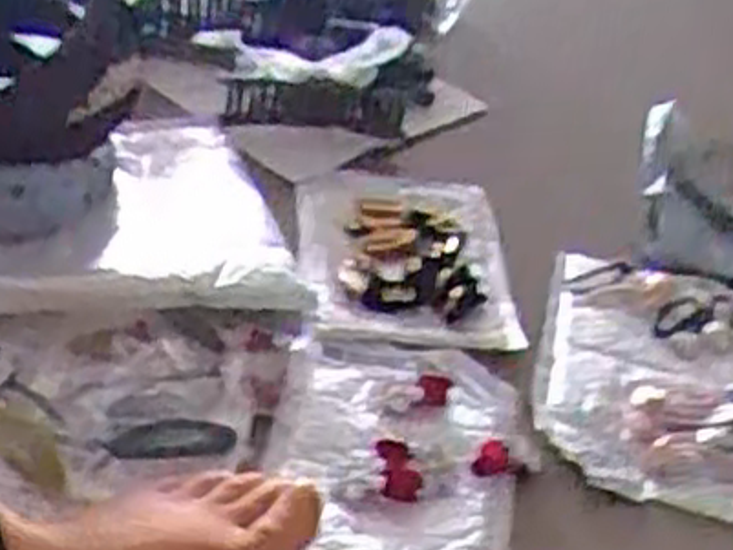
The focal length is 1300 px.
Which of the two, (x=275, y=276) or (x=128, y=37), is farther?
(x=128, y=37)

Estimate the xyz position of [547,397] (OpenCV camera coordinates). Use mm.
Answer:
(100, 68, 732)

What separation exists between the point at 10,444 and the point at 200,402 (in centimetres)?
9.7

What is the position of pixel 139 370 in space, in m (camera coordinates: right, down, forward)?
(-0.116, 0.049, 0.655)

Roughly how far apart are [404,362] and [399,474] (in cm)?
9.3

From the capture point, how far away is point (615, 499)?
2.224 feet

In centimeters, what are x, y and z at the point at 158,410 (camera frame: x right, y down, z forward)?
(-10.4, 6.7, 63.8)

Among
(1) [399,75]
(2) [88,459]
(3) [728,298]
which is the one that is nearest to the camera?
(2) [88,459]

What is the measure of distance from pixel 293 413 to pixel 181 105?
344 millimetres

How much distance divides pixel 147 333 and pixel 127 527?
0.520 feet

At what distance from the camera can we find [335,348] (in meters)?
0.73

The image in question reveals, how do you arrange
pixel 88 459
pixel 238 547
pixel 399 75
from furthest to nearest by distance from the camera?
pixel 399 75, pixel 88 459, pixel 238 547

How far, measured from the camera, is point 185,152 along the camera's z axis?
0.85 meters

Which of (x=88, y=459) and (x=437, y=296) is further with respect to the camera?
(x=437, y=296)

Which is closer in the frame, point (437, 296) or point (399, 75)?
point (437, 296)

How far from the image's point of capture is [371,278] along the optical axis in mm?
777

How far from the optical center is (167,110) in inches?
35.43

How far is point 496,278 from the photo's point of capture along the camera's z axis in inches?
32.07

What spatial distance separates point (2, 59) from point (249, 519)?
491 mm

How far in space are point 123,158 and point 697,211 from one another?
1.249 feet

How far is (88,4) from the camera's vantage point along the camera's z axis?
79.0 cm

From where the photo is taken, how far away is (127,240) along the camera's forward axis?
0.86 meters

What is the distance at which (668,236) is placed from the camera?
2.880ft
